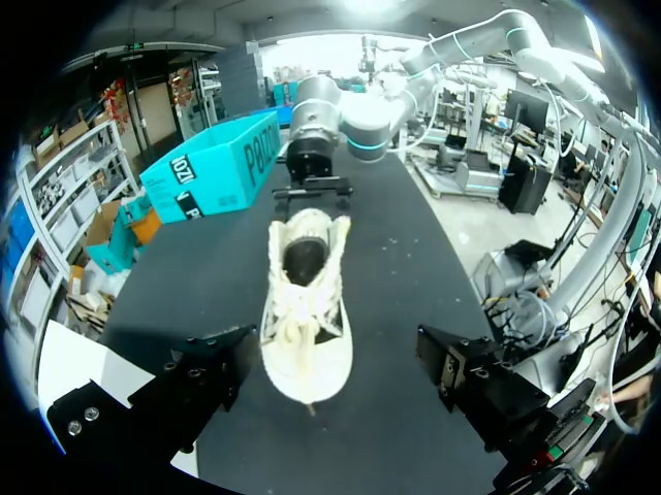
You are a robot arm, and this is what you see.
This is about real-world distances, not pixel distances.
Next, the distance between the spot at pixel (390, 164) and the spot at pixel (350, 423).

606 millimetres

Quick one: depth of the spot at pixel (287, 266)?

228 millimetres

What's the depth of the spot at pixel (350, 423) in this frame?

170 millimetres

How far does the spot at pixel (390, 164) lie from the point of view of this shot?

576 millimetres

